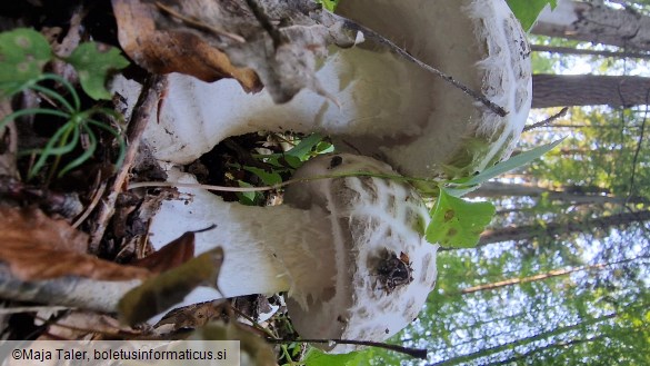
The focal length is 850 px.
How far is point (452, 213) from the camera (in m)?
0.40
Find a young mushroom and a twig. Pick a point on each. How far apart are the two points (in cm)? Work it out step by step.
Young mushroom: pixel (320, 249), depth ≈ 39.4 cm
Twig: pixel (280, 185), depth ≈ 37.8 cm
Gap in the image plane ≈ 3.5 cm
Depth gap = 39.4 − 37.8 = 1.6 cm
Total distance = √(gap in the image plane² + depth gap²) = √(3.5² + 1.6²) = 3.8 cm
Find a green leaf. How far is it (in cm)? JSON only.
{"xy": [501, 167], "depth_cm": 39.4}
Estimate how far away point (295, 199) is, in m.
0.41
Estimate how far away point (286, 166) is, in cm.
45.3
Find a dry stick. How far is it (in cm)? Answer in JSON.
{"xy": [132, 151], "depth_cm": 31.8}
